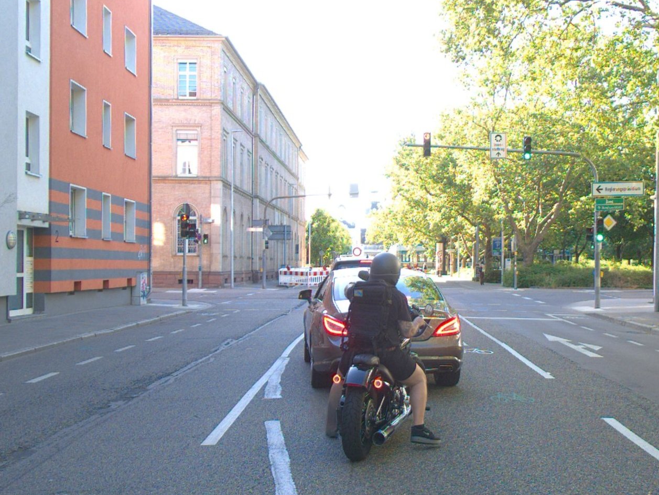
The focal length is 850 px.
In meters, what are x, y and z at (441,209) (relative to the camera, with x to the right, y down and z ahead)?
(9.62, -3.10, 72.32)

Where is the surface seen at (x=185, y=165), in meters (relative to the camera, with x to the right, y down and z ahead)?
(-8.25, -4.47, 49.52)

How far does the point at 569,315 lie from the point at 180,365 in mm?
16004

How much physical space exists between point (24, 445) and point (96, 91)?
1978 centimetres

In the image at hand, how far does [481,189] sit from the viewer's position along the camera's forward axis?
5762 cm

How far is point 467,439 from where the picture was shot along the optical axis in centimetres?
737

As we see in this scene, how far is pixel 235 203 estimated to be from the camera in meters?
53.8

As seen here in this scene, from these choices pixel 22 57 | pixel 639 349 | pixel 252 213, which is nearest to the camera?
pixel 639 349

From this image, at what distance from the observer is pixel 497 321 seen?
22550mm

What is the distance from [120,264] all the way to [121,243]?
0.64m

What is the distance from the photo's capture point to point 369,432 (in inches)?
259

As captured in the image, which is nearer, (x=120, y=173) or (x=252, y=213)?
(x=120, y=173)

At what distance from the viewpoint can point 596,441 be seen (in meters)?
7.26

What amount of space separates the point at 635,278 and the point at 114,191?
3463 cm

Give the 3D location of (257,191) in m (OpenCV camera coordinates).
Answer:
(-5.09, -3.80, 61.25)

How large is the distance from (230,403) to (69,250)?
15.5 metres

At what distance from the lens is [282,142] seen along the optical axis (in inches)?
3032

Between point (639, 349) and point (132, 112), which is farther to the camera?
point (132, 112)

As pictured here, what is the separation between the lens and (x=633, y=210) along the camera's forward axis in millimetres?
57745

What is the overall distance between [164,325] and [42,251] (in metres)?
3.71

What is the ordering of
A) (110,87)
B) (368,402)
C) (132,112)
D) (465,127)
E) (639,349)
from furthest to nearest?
(465,127) → (132,112) → (110,87) → (639,349) → (368,402)

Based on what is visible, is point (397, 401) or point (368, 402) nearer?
point (368, 402)

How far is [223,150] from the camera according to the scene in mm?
49940
